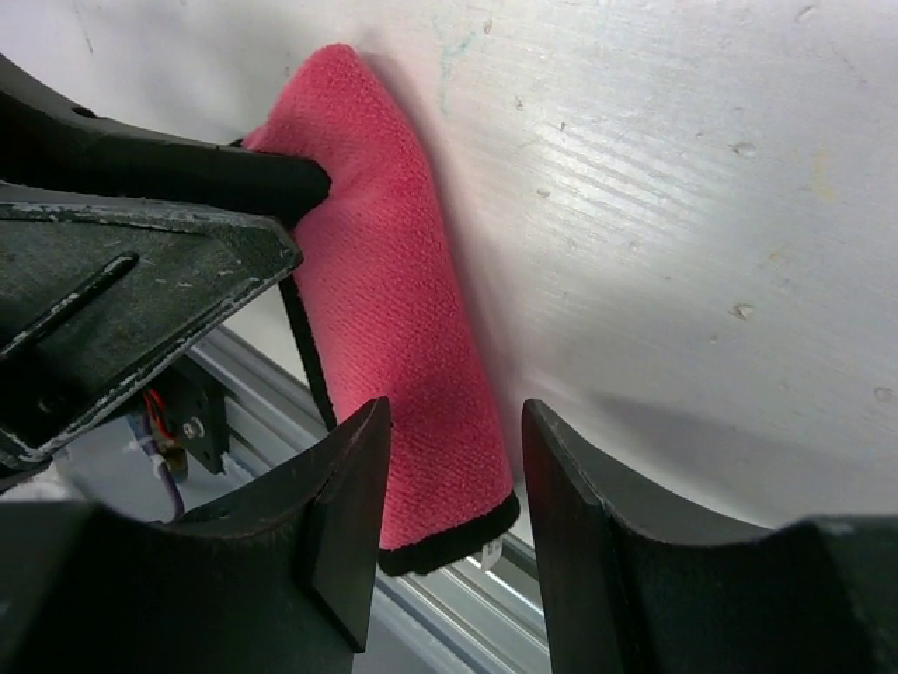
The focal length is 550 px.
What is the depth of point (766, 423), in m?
0.132
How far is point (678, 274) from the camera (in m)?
0.133
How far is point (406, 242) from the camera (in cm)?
15.8
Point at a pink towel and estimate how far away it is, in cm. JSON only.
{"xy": [375, 277], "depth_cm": 16.0}
